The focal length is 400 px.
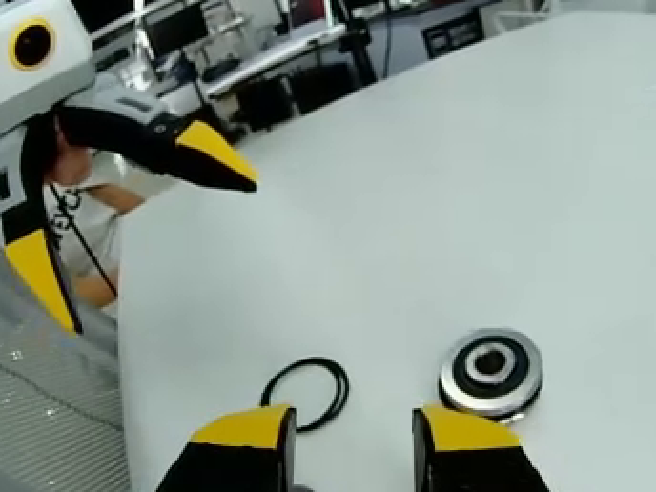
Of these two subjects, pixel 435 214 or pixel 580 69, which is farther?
pixel 580 69

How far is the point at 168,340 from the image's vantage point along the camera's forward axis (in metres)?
0.265

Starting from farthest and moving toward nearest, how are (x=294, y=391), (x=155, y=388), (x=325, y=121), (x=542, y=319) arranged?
(x=325, y=121) > (x=155, y=388) > (x=294, y=391) > (x=542, y=319)

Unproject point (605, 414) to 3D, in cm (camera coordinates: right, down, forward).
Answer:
(10.8, 7.1, 12.4)

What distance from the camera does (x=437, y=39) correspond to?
1.794 meters

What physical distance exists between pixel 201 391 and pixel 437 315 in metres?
0.139

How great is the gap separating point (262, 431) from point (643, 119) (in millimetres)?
395

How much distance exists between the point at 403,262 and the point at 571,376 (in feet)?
0.420

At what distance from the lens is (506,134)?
0.344m

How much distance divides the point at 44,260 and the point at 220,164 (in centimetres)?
9.5

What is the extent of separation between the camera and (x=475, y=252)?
0.232 meters

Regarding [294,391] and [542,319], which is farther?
[294,391]

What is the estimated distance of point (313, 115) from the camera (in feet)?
2.009

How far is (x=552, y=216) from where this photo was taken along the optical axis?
23.0 centimetres

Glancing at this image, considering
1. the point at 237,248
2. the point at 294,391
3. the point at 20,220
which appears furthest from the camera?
the point at 237,248

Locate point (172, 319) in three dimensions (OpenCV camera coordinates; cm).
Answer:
(-11.6, 5.6, 28.4)

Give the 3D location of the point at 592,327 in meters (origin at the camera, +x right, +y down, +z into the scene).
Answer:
(0.123, 0.041, 0.158)

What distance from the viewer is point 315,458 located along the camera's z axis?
0.161 m

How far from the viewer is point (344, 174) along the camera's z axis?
0.388 meters

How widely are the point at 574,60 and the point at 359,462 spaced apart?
1.942ft

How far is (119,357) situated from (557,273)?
298mm

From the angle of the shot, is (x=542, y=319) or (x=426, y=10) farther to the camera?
(x=426, y=10)

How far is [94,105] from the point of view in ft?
0.624
